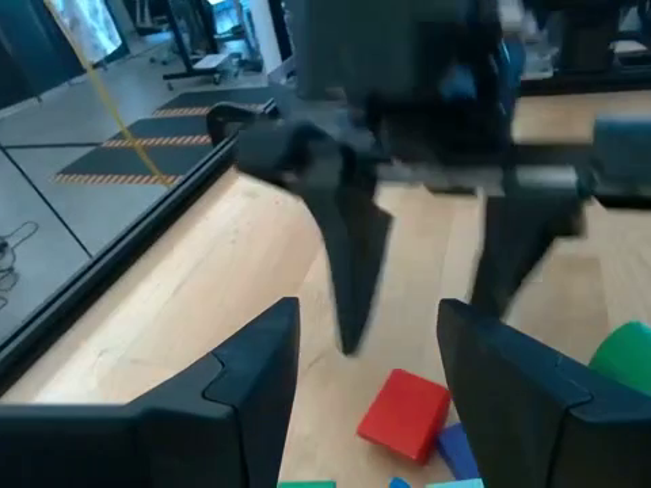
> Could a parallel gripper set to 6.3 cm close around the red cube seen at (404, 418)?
yes
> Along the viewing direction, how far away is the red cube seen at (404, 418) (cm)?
19.4 cm
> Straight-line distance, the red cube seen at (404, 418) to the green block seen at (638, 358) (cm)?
11.1 cm
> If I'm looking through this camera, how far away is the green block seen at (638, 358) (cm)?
19.9 cm
